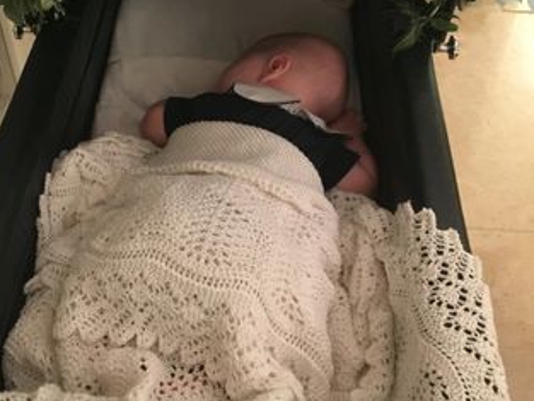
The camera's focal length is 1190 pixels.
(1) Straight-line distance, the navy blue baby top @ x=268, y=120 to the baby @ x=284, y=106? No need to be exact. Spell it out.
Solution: Four centimetres.
